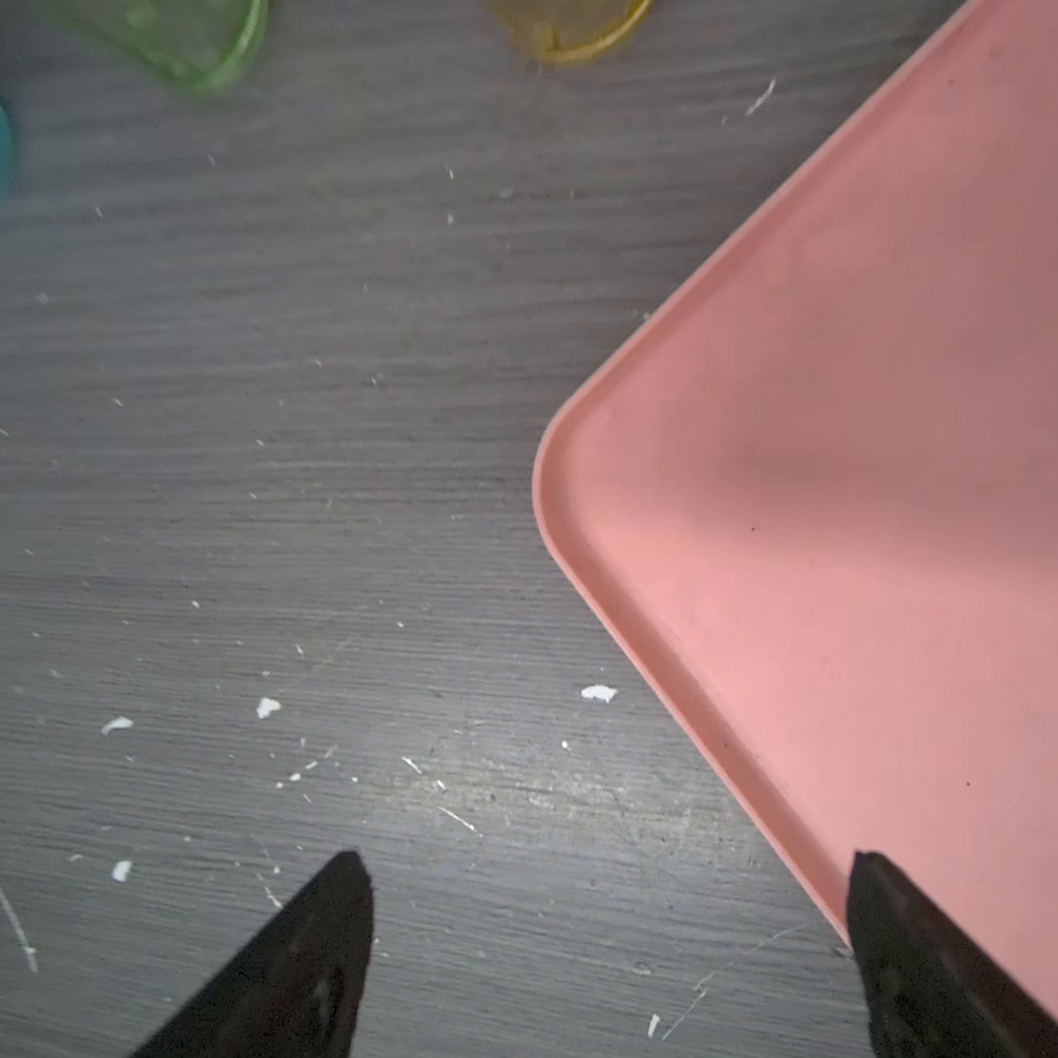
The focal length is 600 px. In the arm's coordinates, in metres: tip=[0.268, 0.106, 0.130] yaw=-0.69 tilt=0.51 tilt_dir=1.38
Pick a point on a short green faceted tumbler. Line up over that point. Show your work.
Short green faceted tumbler: pixel (193, 42)
Going straight down, the gripper lands at: (690, 692)
Offset right in the image ~ -0.170 m
Offset up in the image ~ 0.210 m
Image right, in the arm's axes = (cos(yaw), sin(yaw)) = (cos(-0.69), sin(-0.69)) = (0.771, -0.637)
Image up, in the arm's axes = (-sin(yaw), cos(yaw)) = (0.637, 0.771)
Move = offset right * image right + offset up * image up = -0.170 * (0.771, -0.637) + 0.210 * (0.637, 0.771) = (0.003, 0.270) m
Target = tip + move = (0.268, 0.106) + (0.003, 0.270) = (0.271, 0.376) m
Distance to move = sqrt(0.003**2 + 0.270**2) = 0.270 m
Already lined up (within 0.02 m)? 0.270 >= 0.02, so no
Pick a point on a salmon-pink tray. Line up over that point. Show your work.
Salmon-pink tray: pixel (1019, 503)
Going straight down, the gripper lands at: (690, 692)
Offset right in the image ~ 0.097 m
Offset up in the image ~ 0.057 m
Image right, in the arm's axes = (cos(yaw), sin(yaw)) = (cos(-0.69), sin(-0.69)) = (0.771, -0.637)
Image up, in the arm's axes = (-sin(yaw), cos(yaw)) = (0.637, 0.771)
Move = offset right * image right + offset up * image up = 0.097 * (0.771, -0.637) + 0.057 * (0.637, 0.771) = (0.111, -0.018) m
Target = tip + move = (0.268, 0.106) + (0.111, -0.018) = (0.379, 0.088) m
Distance to move = sqrt(0.111**2 + (-0.018)**2) = 0.112 m
Already lined up (within 0.02 m)? 0.112 >= 0.02, so no
